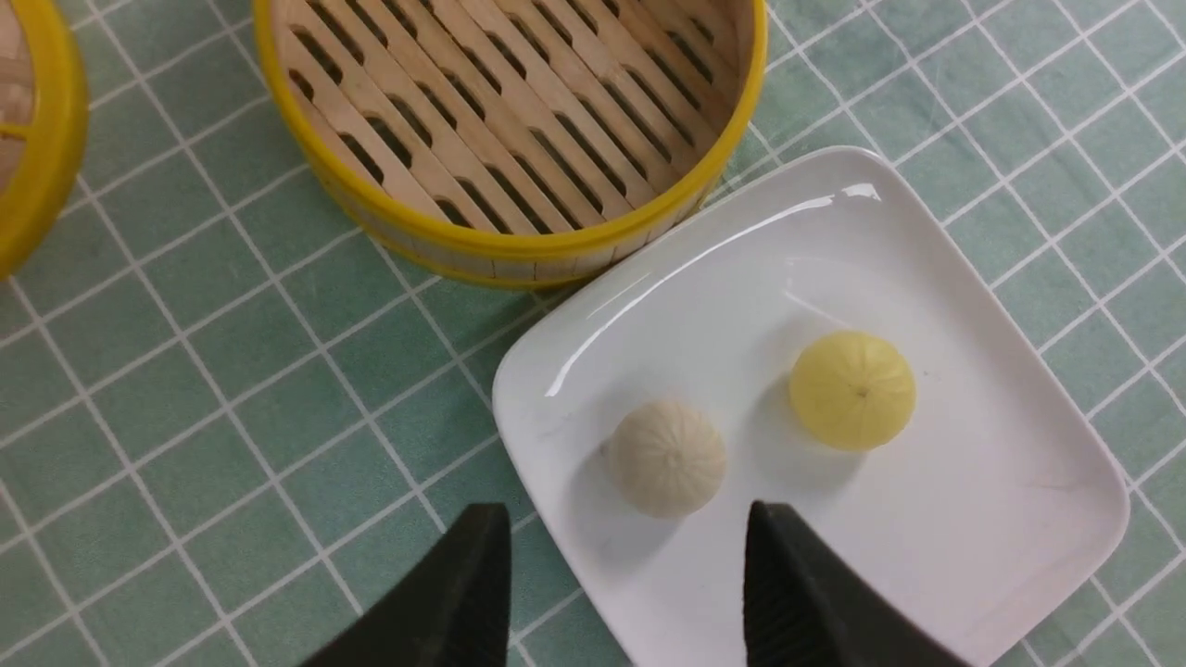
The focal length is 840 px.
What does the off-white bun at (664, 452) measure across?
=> Approx. 4.9 cm
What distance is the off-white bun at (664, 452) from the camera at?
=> Approx. 35.3 cm
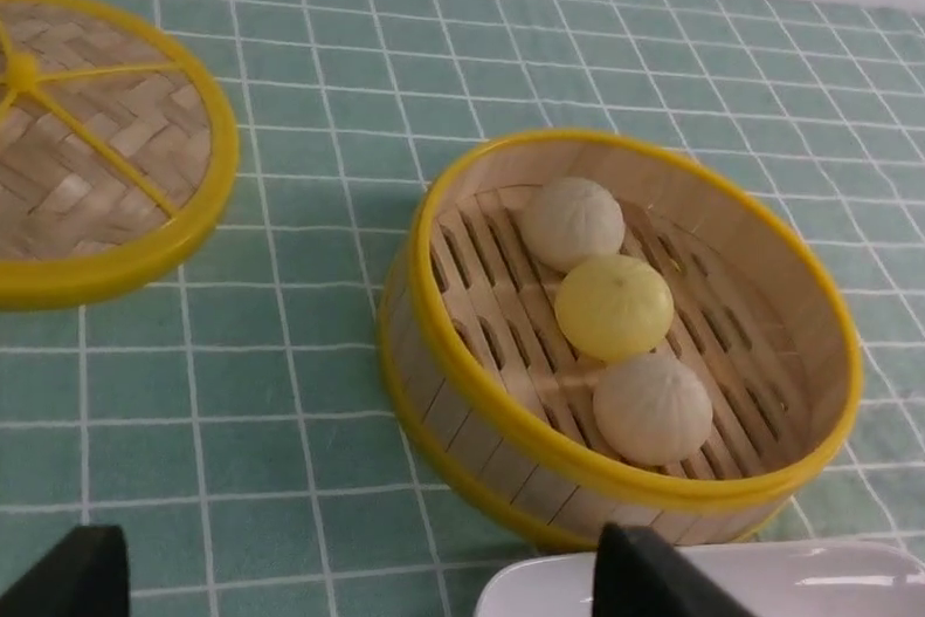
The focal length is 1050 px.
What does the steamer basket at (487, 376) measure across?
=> Approx. 20.0 cm
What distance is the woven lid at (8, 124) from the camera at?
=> Approx. 51.6 cm
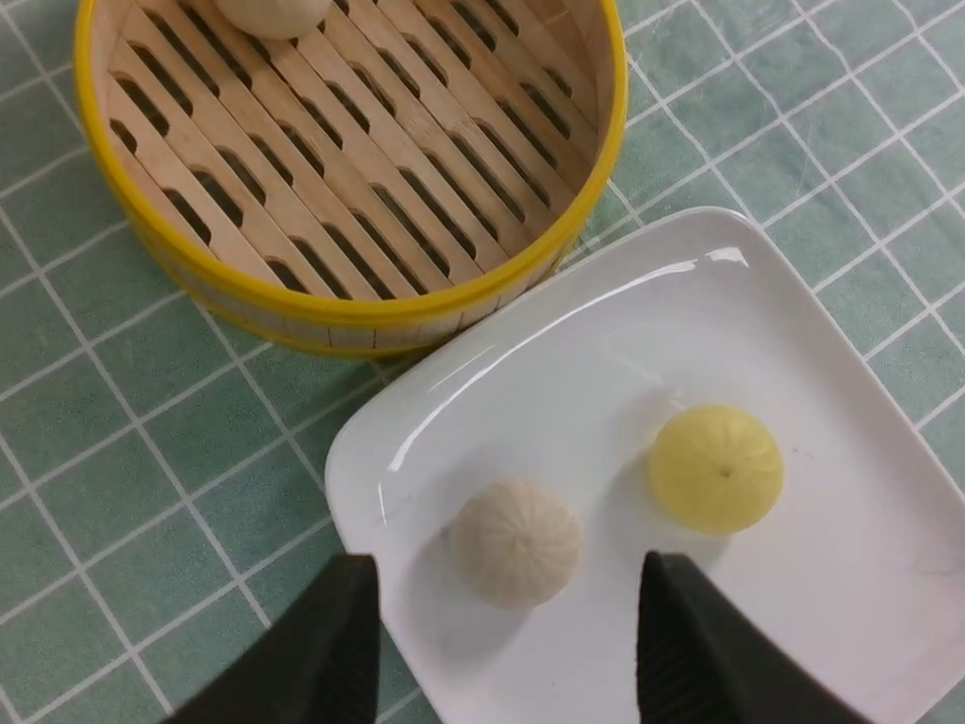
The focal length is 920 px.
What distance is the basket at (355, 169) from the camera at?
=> Approx. 40.2 cm
